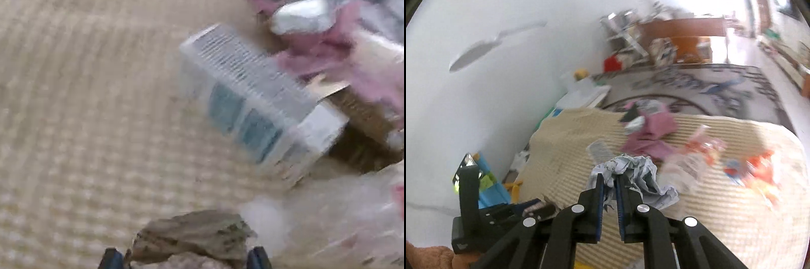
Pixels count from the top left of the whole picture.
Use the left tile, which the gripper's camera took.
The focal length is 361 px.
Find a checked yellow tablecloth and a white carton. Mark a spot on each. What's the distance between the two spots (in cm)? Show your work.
Checked yellow tablecloth: at (25, 104), depth ~ 22.6 cm
White carton: at (259, 104), depth ~ 20.5 cm
Difference in the image plane ~ 15.2 cm
Depth difference = 22.6 - 20.5 = 2.1 cm
Total distance = sqrt(difference in the image plane**2 + depth difference**2) = sqrt(15.2**2 + 2.1**2) = 15.3 cm
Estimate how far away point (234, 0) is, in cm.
34.5
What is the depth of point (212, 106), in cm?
23.7
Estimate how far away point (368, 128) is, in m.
0.218
